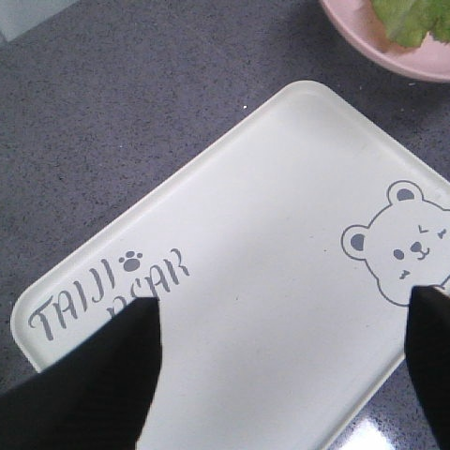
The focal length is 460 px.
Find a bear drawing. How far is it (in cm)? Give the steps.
Pixel: (416, 243)
Opposite edges: (379, 210), (447, 280)
Apparent span = √((447 - 379)² + (280 - 210)²) = 98 px
Physical span ≈ 8.8 cm
Distance from the camera = focal length × physical span / apparent span = 460 × 8.8 / 98 = 41.3 cm
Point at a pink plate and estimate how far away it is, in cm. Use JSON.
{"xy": [443, 63], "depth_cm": 47.2}
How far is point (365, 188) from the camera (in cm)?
45.8
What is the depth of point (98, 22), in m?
0.554
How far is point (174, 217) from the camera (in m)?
0.440
